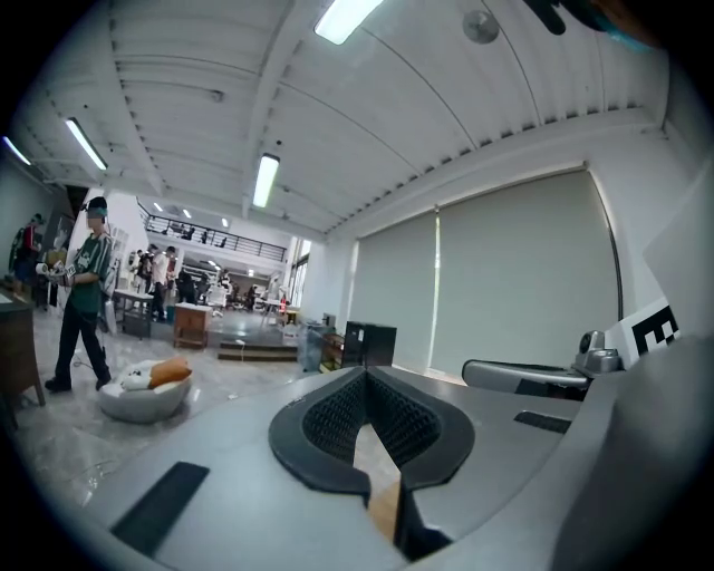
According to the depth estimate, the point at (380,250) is 2.70 m from the camera.
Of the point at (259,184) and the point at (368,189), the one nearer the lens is the point at (259,184).
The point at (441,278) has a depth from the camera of 1.78 m.
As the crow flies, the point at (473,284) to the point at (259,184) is 2.65 m.
